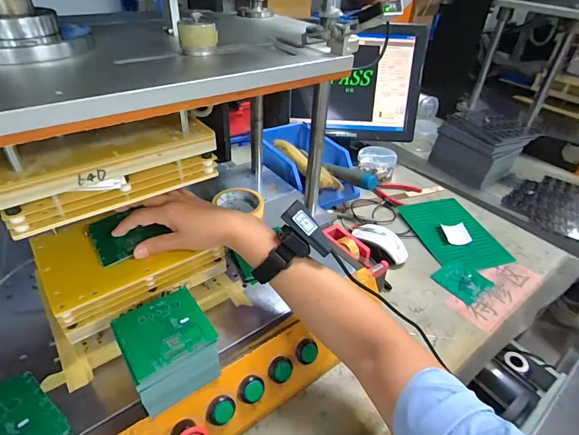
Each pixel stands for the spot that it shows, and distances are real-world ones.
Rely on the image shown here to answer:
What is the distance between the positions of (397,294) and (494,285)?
182 millimetres

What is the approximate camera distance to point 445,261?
27.46 inches

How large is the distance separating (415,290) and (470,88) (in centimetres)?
83.0

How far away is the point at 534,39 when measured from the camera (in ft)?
4.506

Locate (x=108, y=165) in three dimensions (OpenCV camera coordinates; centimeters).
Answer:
(-16.4, -4.7, 33.0)

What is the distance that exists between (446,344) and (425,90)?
1.040m

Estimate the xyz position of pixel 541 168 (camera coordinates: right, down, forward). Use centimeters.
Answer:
(74.4, -14.4, 107.4)

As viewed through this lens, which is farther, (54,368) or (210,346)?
(54,368)

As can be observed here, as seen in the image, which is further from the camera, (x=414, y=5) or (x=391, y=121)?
(x=414, y=5)

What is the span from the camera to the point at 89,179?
0.323m

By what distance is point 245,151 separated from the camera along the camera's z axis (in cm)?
80.5

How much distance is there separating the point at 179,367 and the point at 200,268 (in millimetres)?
143

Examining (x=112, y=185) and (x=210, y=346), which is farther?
(x=210, y=346)

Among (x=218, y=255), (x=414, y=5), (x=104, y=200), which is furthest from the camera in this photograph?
(x=414, y=5)

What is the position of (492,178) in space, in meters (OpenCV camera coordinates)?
(0.521, -0.100, 0.936)

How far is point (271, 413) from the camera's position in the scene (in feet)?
1.531

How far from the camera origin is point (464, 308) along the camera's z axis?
61.9 centimetres

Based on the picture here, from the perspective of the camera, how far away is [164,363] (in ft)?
1.137

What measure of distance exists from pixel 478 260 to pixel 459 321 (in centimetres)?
17.8

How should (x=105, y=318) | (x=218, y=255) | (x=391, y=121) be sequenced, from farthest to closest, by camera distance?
(x=391, y=121) → (x=218, y=255) → (x=105, y=318)

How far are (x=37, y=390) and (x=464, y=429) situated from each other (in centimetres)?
40.7

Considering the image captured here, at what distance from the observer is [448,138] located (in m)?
0.984

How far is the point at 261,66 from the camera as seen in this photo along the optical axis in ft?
1.288
